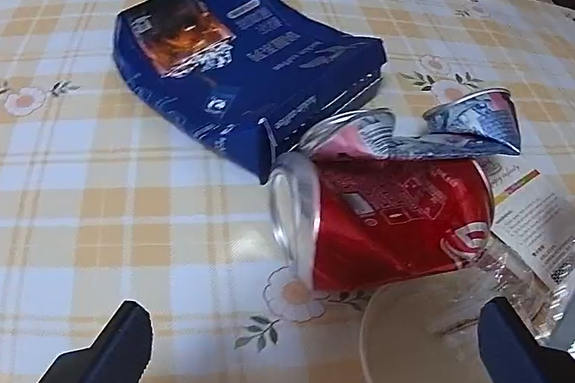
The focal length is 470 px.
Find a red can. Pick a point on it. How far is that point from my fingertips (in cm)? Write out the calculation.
Where the fingertips would meet: pixel (310, 297), depth ≈ 13.1 cm
Red can: pixel (382, 221), depth ≈ 18.3 cm
Forward = object depth - fingertip depth = 18.3 - 13.1 = 5.2 cm
Right of the fingertips ≈ 2.8 cm
Down from the fingertips ≈ -1.7 cm
Distance = √(forward² + right² + down²) = √(5.2² + 2.8² + (-1.7)²) = 6.1 cm
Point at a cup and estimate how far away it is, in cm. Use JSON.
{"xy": [421, 377], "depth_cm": 19.7}
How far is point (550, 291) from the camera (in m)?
0.228
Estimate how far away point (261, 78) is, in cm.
28.7
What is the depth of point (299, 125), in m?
0.246
